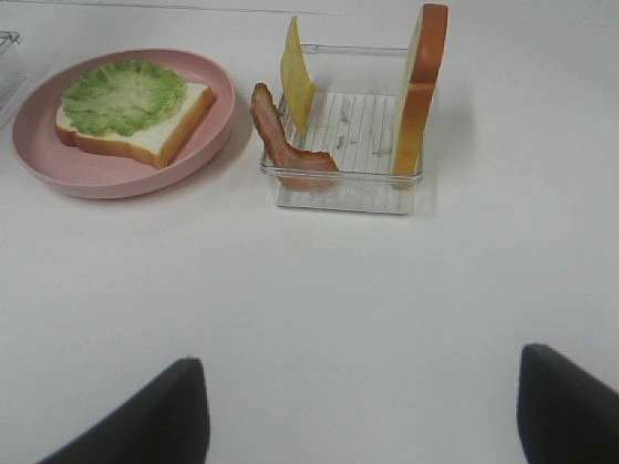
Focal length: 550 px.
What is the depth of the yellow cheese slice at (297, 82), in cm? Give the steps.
Physical size ≈ 8.8 cm
Edge pixels: (287, 31), (306, 125)
Size in the image = √((306 - 287)² + (125 - 31)²) = 96 px
Distance from the camera = focal length × physical size / size in the image = 550 × 8.8 / 96 = 50.4 cm
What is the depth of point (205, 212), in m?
0.48
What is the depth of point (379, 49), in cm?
54.9
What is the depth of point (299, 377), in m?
0.38
